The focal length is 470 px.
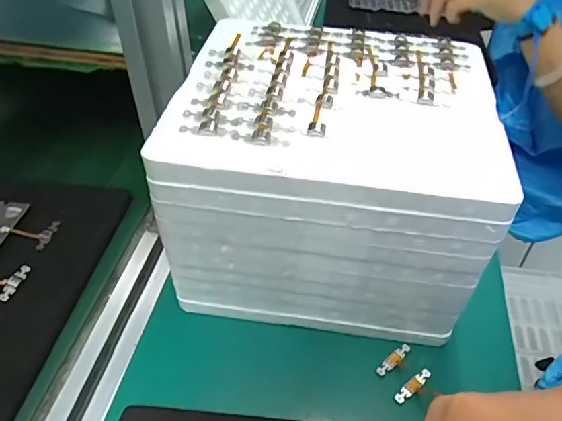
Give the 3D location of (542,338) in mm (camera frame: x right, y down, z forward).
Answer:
(411, 201, 710)

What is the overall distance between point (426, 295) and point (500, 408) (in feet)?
0.441

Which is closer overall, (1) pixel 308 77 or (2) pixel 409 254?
(2) pixel 409 254

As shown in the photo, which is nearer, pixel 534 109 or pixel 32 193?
pixel 32 193

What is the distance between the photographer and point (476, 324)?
37.3 cm

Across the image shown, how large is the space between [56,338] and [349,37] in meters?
0.335

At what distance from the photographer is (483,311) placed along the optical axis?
1.222 feet

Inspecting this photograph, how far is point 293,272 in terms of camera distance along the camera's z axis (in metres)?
0.331

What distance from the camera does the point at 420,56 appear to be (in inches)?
14.57

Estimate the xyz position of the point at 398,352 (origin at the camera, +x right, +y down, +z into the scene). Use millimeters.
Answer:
(93, 113, 363)

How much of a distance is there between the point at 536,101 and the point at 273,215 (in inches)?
27.45

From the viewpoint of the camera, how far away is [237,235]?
1.023 feet

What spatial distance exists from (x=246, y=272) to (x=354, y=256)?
3.20 inches

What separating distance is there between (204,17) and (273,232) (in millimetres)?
290

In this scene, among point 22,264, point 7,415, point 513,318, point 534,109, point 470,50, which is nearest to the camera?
point 7,415

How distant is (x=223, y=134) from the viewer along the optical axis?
0.289 meters

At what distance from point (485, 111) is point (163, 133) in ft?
0.696

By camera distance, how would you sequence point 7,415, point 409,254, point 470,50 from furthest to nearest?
1. point 470,50
2. point 7,415
3. point 409,254

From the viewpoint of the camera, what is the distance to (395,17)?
77.0cm

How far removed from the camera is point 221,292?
1.193 feet

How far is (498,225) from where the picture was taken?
10.72 inches

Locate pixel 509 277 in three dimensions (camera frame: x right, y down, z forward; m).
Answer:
(0.399, 0.117, 0.797)

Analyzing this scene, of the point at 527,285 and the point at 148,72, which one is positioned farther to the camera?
the point at 527,285
